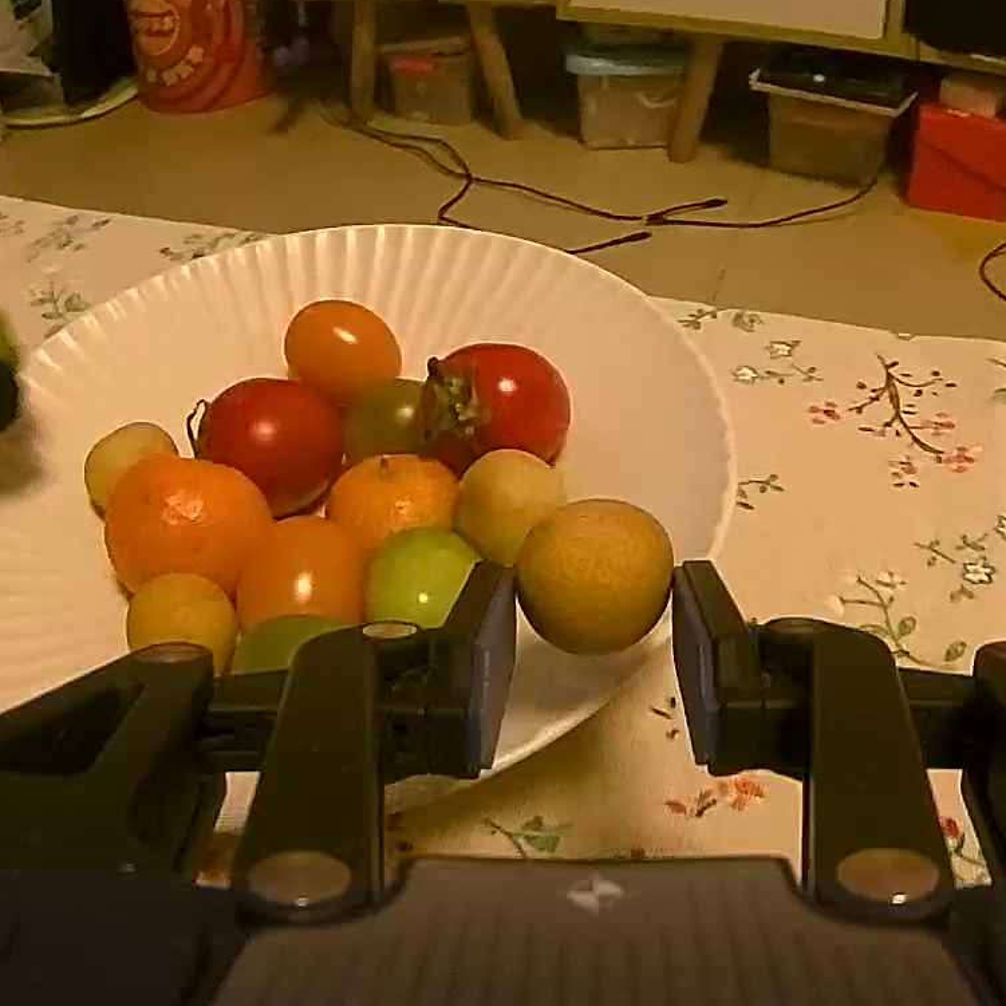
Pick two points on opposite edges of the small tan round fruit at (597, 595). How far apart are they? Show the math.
Physical span ≈ 2.2 cm
Edges: (586, 502), (605, 653)
Apparent span = sqrt((605 - 586)^2 + (653 - 502)^2) = 152 px
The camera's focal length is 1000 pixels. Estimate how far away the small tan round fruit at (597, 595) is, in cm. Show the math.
Distance = focal length * physical span / apparent span = 1000 * 2.2 / 152 = 14.5 cm
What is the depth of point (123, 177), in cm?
124.3
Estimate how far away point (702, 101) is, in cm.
117.5
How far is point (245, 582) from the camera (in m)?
0.21
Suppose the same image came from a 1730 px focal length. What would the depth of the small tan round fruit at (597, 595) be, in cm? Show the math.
Distance = focal length * physical span / apparent span = 1730 * 2.2 / 152 = 25.0 cm
